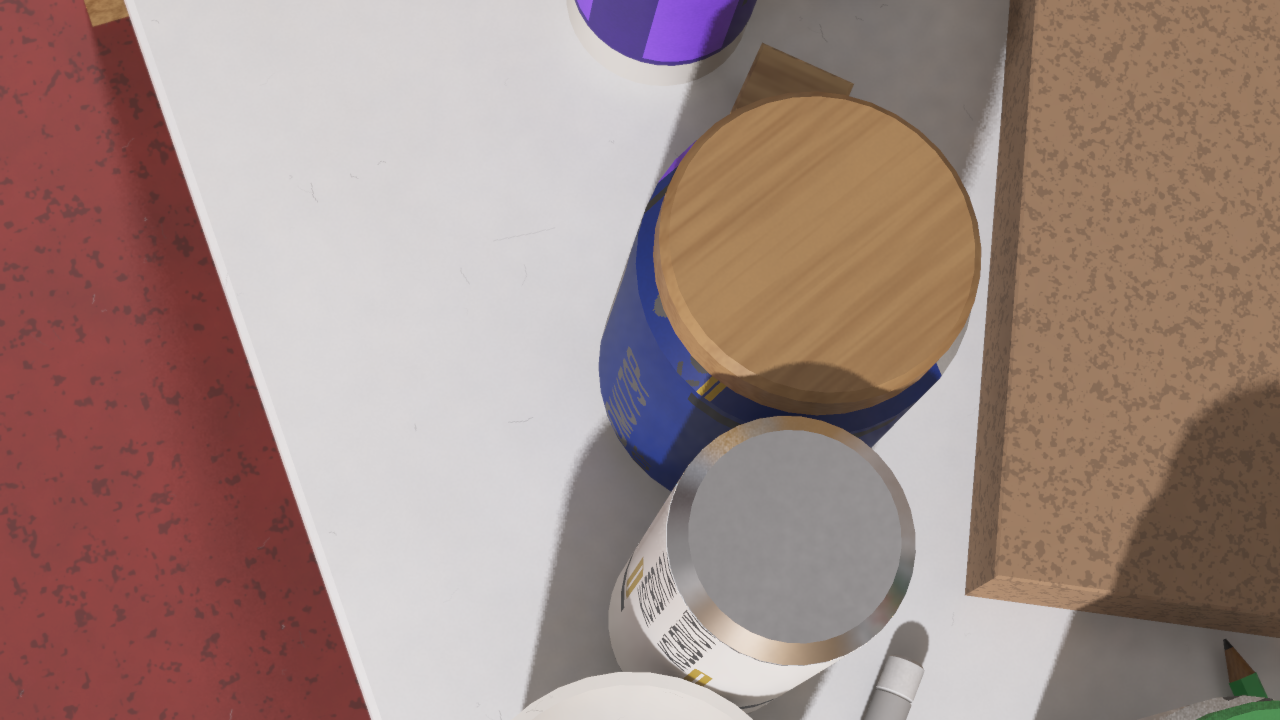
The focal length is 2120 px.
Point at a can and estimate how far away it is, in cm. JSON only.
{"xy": [766, 562], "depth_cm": 43.9}
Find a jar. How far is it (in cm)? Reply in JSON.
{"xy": [789, 280], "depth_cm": 47.1}
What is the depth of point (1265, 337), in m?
0.58
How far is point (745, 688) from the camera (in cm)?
48.1
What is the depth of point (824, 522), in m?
0.44
